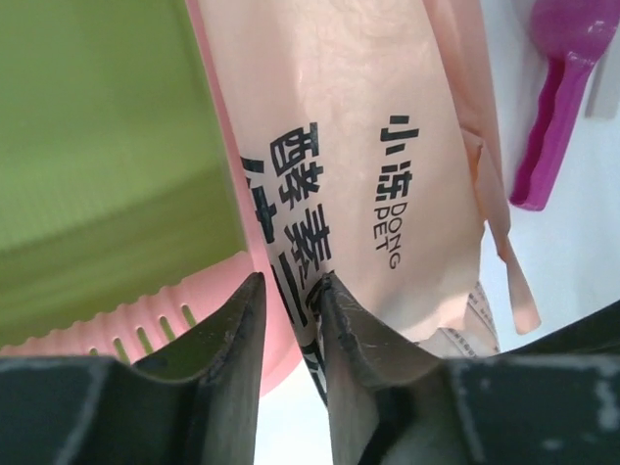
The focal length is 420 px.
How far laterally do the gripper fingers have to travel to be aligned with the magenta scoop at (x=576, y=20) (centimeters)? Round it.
Right 19cm
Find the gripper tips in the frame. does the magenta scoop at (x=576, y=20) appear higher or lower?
Higher
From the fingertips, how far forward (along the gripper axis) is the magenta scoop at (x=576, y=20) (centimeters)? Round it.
20cm
